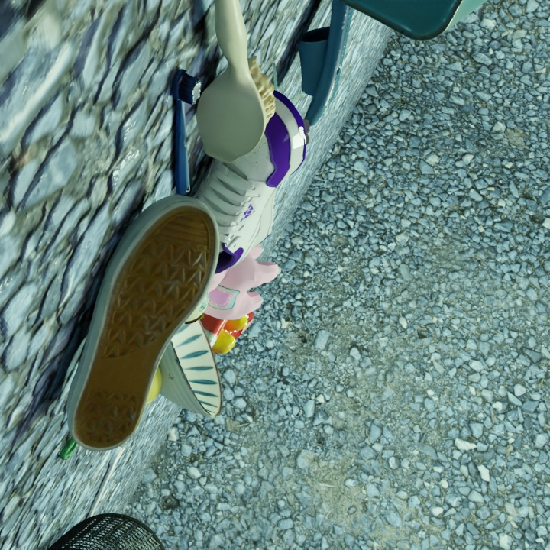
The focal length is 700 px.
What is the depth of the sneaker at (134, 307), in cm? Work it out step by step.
Edge pixels: (193, 198), (87, 447)
Real size parallel to the image plane ~ 23.5 cm
Apparent size = sqrt((193 - 87)**2 + (447 - 198)**2) = 271 px
Distance from the camera = focal length * real size / apparent size = 700 * 23.5 / 271 = 60.7 cm
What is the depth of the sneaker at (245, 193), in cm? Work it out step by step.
Edge pixels: (296, 108), (215, 271)
Real size parallel to the image plane ~ 18.7 cm
Apparent size = sqrt((296 - 215)**2 + (271 - 108)**2) = 182 px
Distance from the camera = focal length * real size / apparent size = 700 * 18.7 / 182 = 71.9 cm
